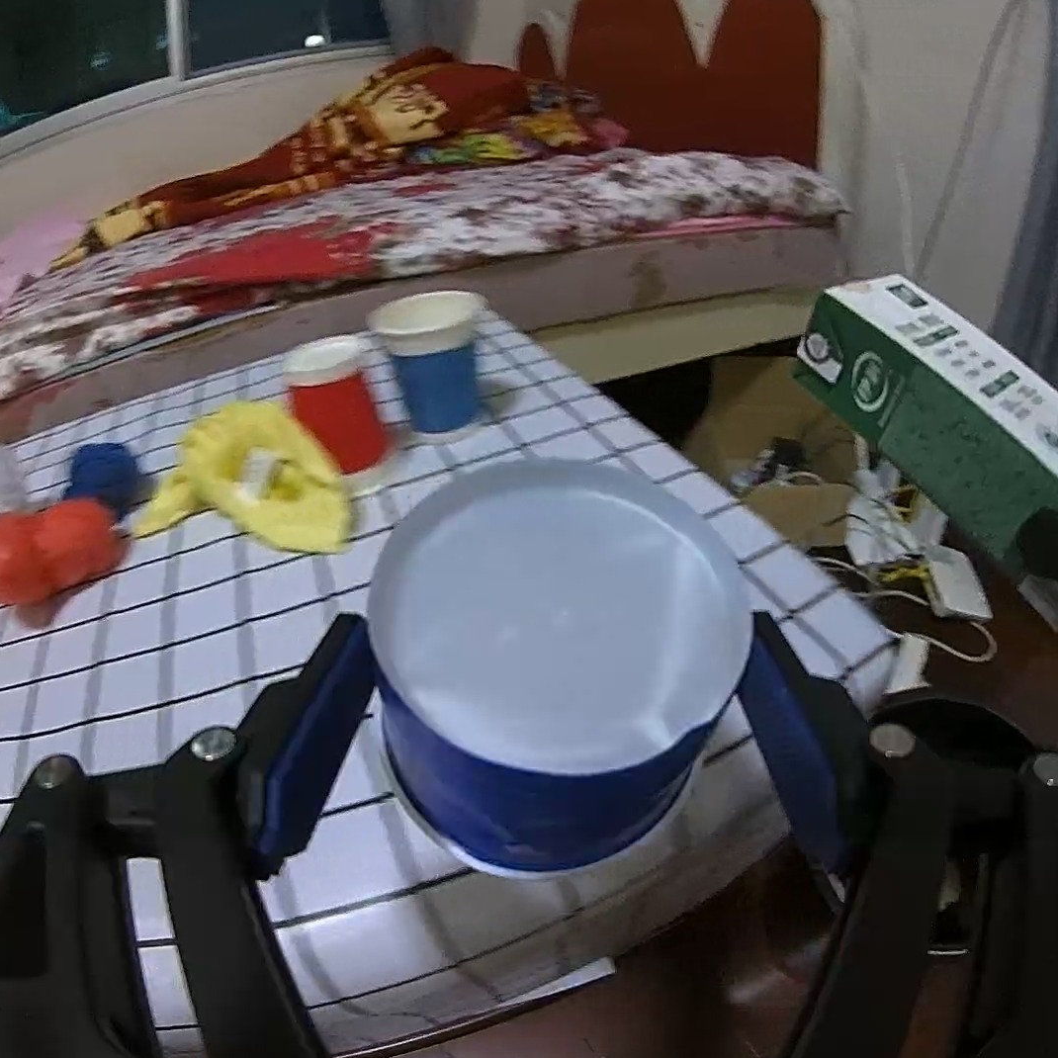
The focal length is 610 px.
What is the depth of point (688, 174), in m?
0.812
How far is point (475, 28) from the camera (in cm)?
172.1
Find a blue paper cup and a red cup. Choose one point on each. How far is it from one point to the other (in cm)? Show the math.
Blue paper cup: at (427, 332), depth ≈ 33.8 cm
Red cup: at (328, 391), depth ≈ 31.4 cm
Difference across the image ≈ 6.2 cm
Depth difference = 33.8 - 31.4 = 2.4 cm
Straight-line distance = √(difference across the image² + depth difference²) = √(6.2² + 2.4²) = 6.6 cm
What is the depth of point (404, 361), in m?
0.351
